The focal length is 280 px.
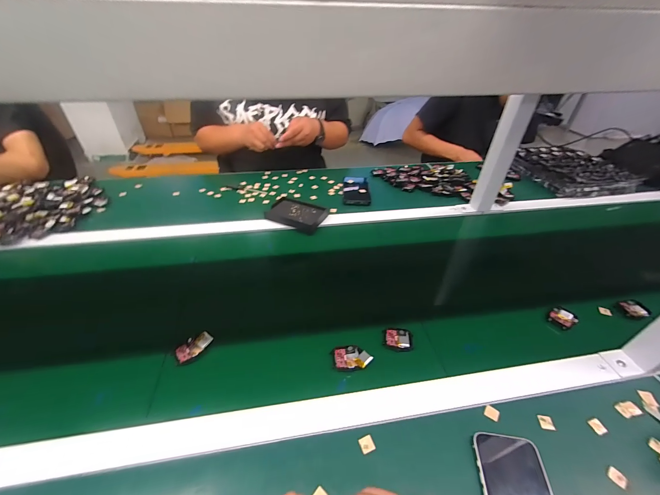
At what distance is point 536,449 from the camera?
33.2cm

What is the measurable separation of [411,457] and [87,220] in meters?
0.826

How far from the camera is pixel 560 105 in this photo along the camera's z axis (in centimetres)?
94.3

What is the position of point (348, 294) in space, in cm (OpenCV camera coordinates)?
(4.9, 12.2, 73.5)

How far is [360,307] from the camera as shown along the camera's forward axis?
72.9 cm

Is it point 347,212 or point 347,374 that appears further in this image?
point 347,212

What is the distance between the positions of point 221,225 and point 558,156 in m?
1.100

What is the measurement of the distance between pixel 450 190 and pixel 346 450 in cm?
72.3

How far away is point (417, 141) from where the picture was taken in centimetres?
125.4

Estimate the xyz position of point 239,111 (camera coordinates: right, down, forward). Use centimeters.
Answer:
(-29.0, -43.6, 91.4)

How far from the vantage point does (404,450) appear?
0.338 metres

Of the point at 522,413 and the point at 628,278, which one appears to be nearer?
the point at 522,413

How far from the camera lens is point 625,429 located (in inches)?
14.18

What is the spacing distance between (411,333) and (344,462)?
204mm

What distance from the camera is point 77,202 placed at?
2.323ft

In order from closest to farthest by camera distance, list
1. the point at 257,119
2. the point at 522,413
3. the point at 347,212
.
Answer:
1. the point at 522,413
2. the point at 347,212
3. the point at 257,119

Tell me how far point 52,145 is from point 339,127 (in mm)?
969

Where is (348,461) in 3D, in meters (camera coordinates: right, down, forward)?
(0.021, 0.248, 0.331)

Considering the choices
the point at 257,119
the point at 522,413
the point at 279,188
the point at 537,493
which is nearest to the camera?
the point at 537,493

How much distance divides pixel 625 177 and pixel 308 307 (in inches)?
41.38

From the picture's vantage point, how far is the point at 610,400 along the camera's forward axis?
385 millimetres

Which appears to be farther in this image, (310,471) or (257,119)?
(257,119)

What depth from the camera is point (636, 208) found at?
0.877 meters
